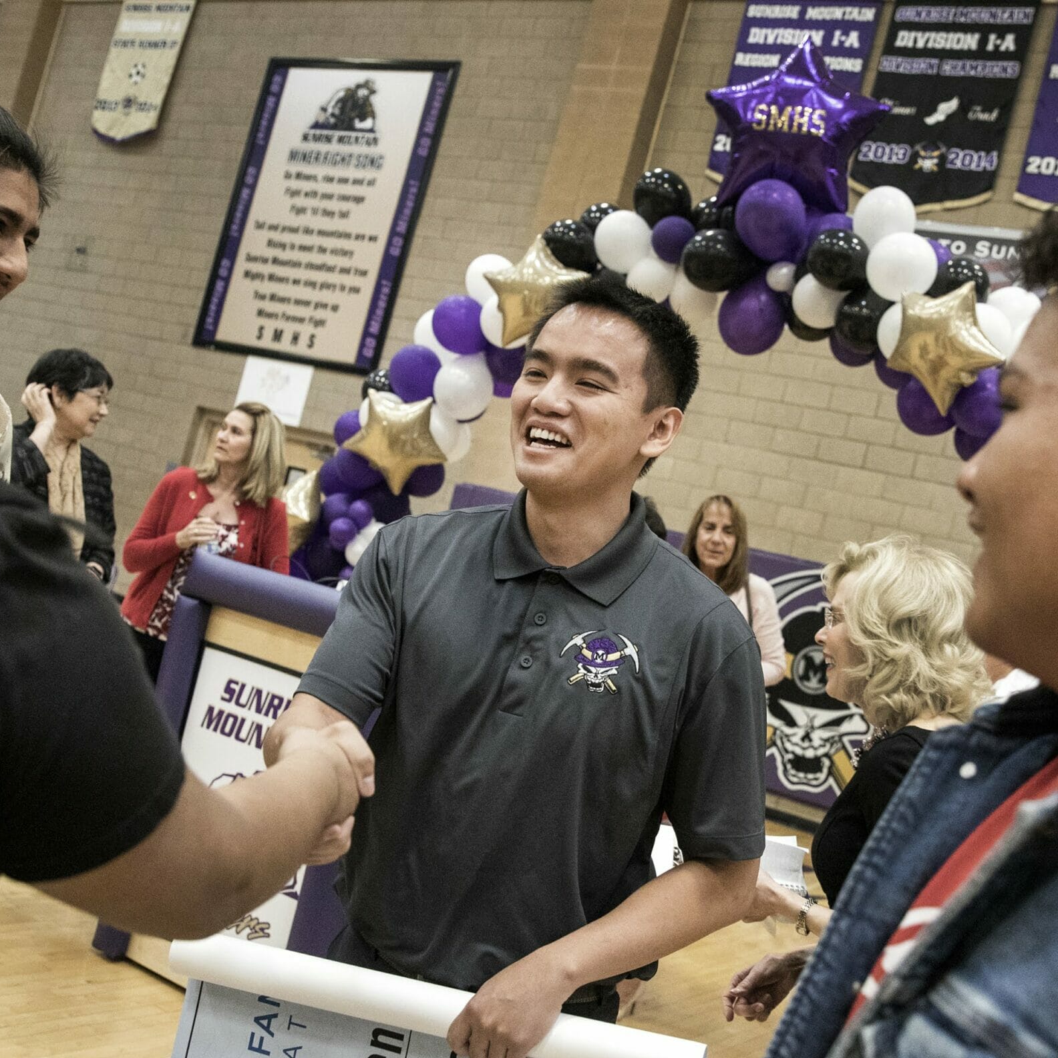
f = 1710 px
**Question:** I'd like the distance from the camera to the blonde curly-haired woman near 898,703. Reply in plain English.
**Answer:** 2.92 m from the camera.

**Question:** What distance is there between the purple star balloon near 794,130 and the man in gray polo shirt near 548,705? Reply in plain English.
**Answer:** Close to 2.47 m.

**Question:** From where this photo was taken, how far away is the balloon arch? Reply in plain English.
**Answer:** Its depth is about 4.46 m.

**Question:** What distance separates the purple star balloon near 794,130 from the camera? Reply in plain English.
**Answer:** The camera is 4.26 m from the purple star balloon near 794,130.

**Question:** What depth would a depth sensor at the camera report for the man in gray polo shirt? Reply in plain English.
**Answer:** 2.24 m.

